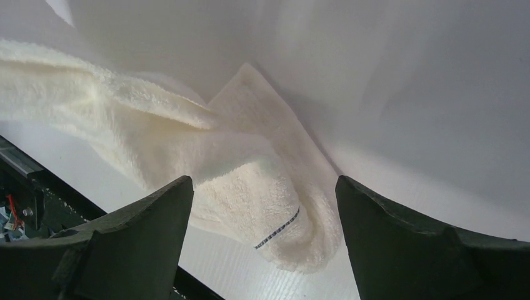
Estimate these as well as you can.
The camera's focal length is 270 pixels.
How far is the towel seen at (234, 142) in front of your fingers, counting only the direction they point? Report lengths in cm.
4.5 cm or so.

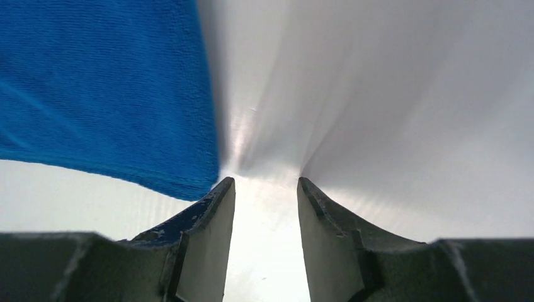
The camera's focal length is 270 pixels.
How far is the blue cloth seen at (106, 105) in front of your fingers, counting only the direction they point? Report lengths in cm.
3.3 cm or so.

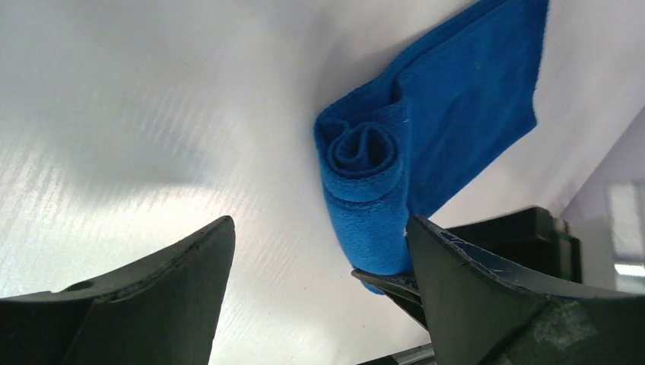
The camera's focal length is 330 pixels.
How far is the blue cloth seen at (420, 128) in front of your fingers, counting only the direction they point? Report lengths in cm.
9.2 cm or so.

